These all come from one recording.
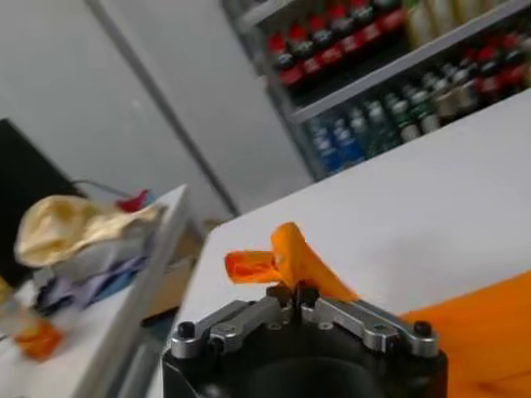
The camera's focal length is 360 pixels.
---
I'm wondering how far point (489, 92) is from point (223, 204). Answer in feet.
4.8 feet.
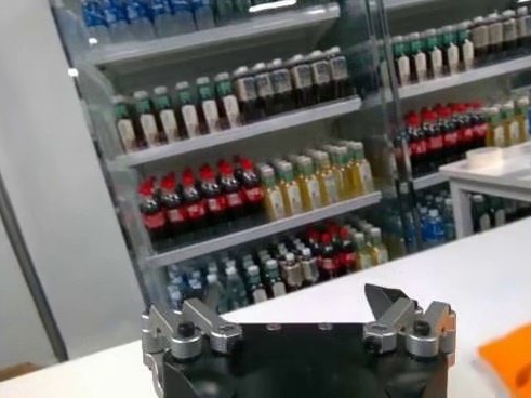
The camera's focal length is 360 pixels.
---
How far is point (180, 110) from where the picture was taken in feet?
4.0 feet.
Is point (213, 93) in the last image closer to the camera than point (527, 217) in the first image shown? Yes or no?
No.
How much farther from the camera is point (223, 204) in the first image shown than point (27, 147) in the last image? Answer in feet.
1.8 feet.
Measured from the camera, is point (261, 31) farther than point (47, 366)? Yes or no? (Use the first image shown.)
Yes.
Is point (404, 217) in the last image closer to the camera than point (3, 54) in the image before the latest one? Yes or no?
Yes.
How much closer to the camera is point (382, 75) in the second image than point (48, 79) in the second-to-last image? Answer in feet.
2.3 feet.
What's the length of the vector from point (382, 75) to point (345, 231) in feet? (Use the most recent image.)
1.8 feet.
